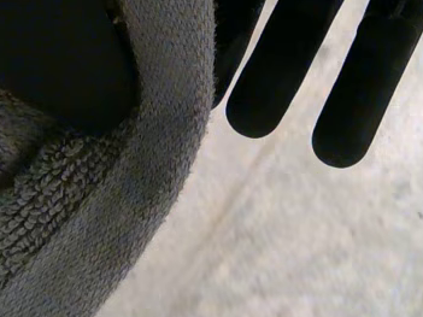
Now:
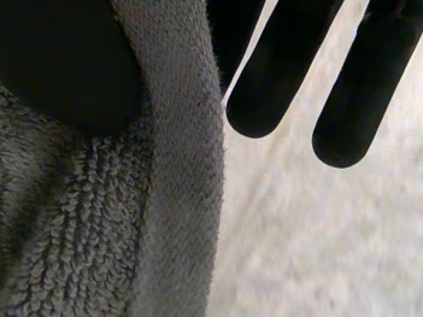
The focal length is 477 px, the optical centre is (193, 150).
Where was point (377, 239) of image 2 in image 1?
[348, 267]
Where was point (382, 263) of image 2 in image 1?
[350, 292]
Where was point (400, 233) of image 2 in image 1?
[372, 264]
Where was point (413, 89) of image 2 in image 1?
[405, 124]
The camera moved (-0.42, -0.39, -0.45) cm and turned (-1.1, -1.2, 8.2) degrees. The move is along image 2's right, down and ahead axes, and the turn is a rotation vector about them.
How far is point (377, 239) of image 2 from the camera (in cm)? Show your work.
In image 1: (348, 267)
Lens distortion: small
Corrected for the turn = (348, 267) rotated by (1.1, 1.2, -8.2) degrees = (373, 234)
Disparity in y = 234 - 239 = -5 px, too small to triangulate
Estimated depth: about 27.8 cm
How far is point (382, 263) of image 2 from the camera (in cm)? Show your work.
In image 1: (350, 292)
Lens distortion: small
Corrected for the turn = (350, 292) rotated by (1.1, 1.2, -8.2) degrees = (378, 259)
Disparity in x = 378 - 382 = -4 px, too small to triangulate
Estimated depth: about 27.1 cm
